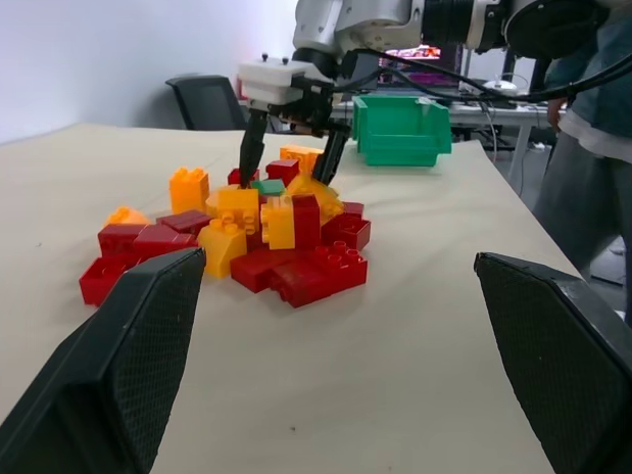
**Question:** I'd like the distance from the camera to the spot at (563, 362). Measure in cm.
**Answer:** 6.9 cm

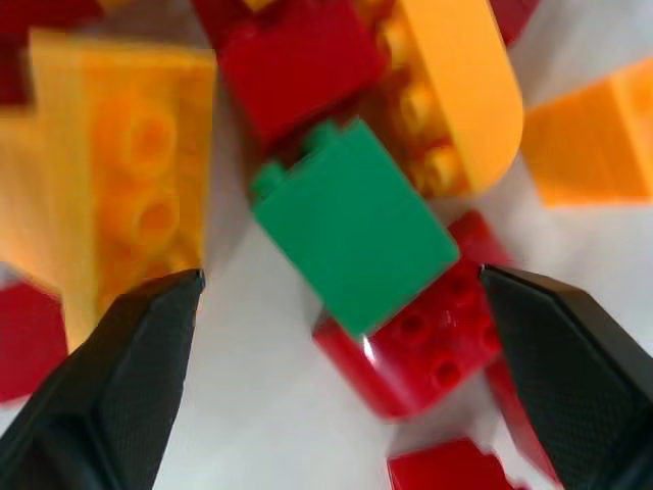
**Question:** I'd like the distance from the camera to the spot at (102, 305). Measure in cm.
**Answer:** 7.7 cm

